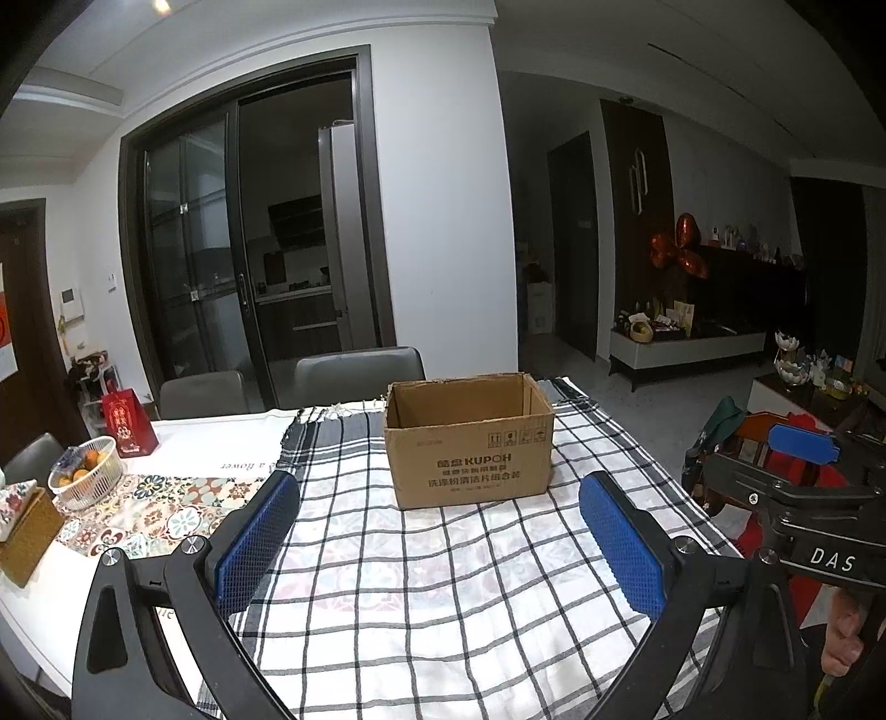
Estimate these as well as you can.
- nearer of the box located at (472, 438) and the checked cloth located at (490, 611): the checked cloth
- the box located at (472, 438) measured width: 228 millimeters
